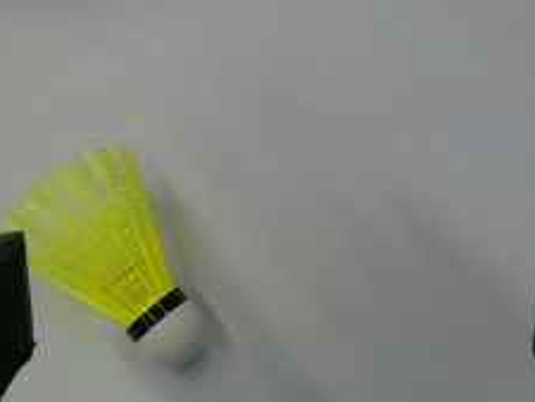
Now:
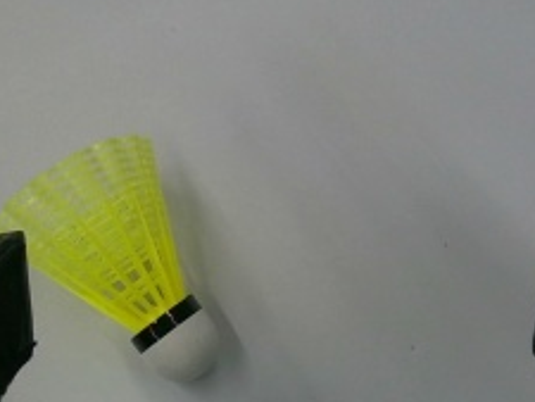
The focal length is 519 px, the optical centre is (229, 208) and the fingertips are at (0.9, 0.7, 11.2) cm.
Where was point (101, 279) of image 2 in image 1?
[96, 275]
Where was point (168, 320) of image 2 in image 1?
[159, 310]
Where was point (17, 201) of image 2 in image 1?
[18, 207]
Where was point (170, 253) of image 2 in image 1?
[157, 250]
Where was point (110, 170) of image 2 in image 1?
[101, 176]
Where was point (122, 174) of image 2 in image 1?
[111, 180]
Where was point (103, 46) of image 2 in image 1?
[84, 73]
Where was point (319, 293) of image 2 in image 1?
[296, 284]
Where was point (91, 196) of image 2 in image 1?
[85, 200]
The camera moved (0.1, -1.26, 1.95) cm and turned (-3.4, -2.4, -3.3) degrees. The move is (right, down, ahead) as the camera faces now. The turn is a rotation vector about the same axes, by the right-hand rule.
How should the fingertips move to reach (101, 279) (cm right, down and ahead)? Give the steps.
In image 1: (96, 275)
Lens distortion: small
Corrected for the turn = (96, 275) rotated by (3.4, 2.4, 3.3) degrees = (117, 236)
Shift in y = 236 - 279 = -43 px
Pixels from centre = 236 - 208 = 28 px
Depth = (focal length · move down - pixels from centre · move ahead) / shift = (519 · (-1.26) - 28 · 1.95) / (-43) = (-653.94 - 54.6) / (-43) = -708.54 / (-43) = 16.5 cm
Right of the camera = (x - centre x) · depth / focal length = (101 - 229) · 16.5 / 519 = -4.1 cm
Down from the camera = (y - centre y) · depth / focal length = (279 - 208) · 16.5 / 519 = 2.3 cm
From the fingertips = (right, down, depth) - fingertips = (-4.1, 2.3, 16.5) - (0.9, 0.7, 11.2) = (-5.0, 1.6, 5.3) cm
Between the fingers? no
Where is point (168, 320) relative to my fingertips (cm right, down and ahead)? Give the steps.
In image 1: (159, 310)
Lens distortion: small
Corrected for the turn = (159, 310) rotated by (3.4, 2.4, 3.3) degrees = (177, 274)
Shift in y = 274 - 320 = -46 px
Pixels from centre = 274 - 208 = 66 px
Depth = (focal length · move down - pixels from centre · move ahead) / shift = (519 · (-1.26) - 66 · 1.95) / (-46) = (-653.94 - 128.7) / (-46) = -782.64 / (-46) = 17.0 cm
Right of the camera = (x - centre x) · depth / focal length = (168 - 229) · 17.0 / 519 = -2.0 cm
Down from the camera = (y - centre y) · depth / focal length = (320 - 208) · 17.0 / 519 = 3.7 cm
From the fingertips = (right, down, depth) - fingertips = (-2.0, 3.7, 17.0) - (0.9, 0.7, 11.2) = (-2.9, 3.0, 5.8) cm
Between the fingers? no
